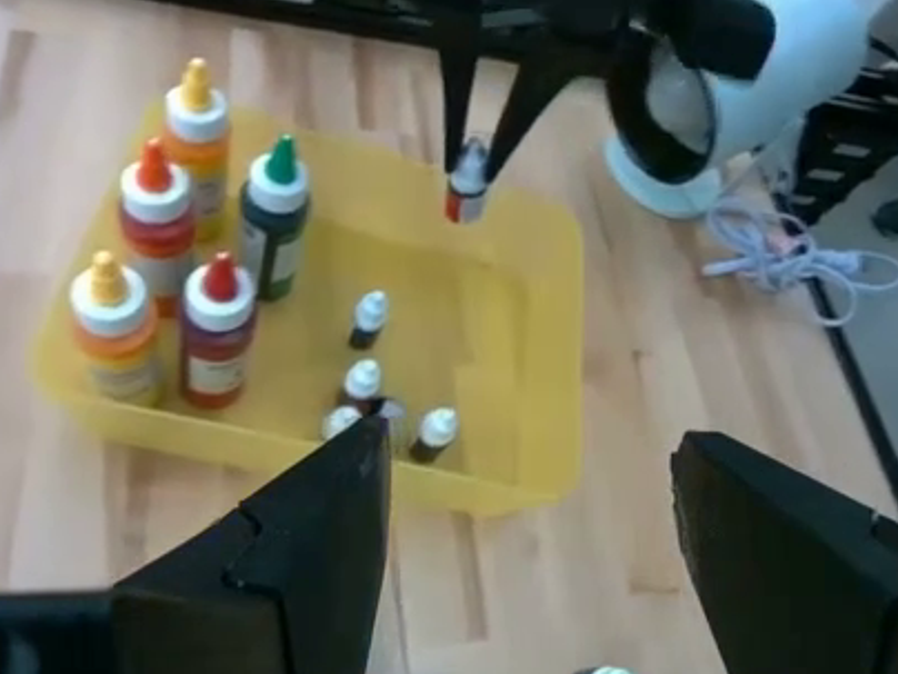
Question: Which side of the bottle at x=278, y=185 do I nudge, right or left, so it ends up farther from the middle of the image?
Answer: right

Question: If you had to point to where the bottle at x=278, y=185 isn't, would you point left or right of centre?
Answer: right

